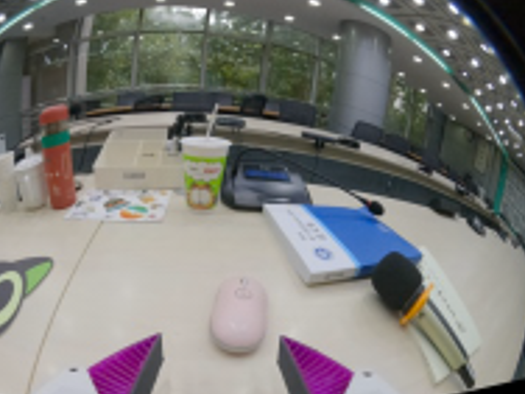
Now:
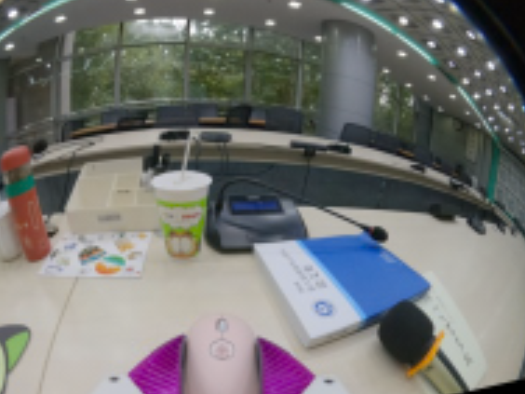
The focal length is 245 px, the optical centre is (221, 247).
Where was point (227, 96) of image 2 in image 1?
[242, 87]
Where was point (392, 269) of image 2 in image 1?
[386, 237]
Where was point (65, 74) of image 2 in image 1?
[82, 55]
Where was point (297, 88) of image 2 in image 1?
[312, 84]
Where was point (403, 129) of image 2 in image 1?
[415, 134]
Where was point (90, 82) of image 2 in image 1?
[105, 65]
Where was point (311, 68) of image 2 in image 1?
[327, 65]
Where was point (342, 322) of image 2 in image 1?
[338, 265]
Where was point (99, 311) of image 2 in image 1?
[123, 245]
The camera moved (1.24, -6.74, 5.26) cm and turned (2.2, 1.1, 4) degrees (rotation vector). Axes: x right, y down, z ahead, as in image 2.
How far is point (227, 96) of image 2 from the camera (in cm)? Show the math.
Match in image 1: (242, 87)
Lens distortion: too large to triangulate
Depth by eye ~ 438.1 cm
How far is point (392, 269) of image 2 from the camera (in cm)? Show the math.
Match in image 1: (386, 237)
Lens distortion: too large to triangulate
Depth by eye ~ 36.3 cm
